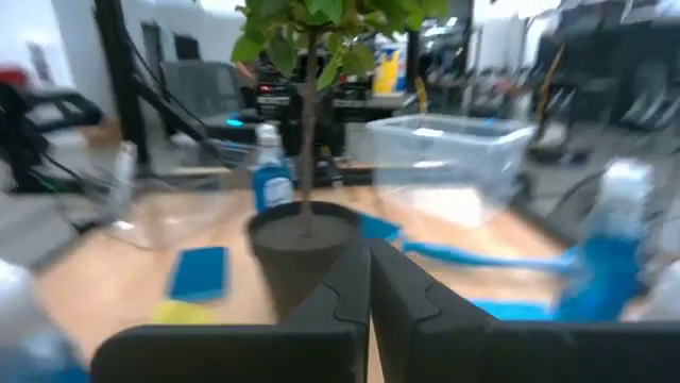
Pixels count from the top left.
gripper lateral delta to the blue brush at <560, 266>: right by 258 millimetres
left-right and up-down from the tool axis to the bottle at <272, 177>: left by 109 millimetres / down by 104 millimetres
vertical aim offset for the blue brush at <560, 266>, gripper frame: down by 171 millimetres
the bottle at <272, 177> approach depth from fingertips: 399 millimetres
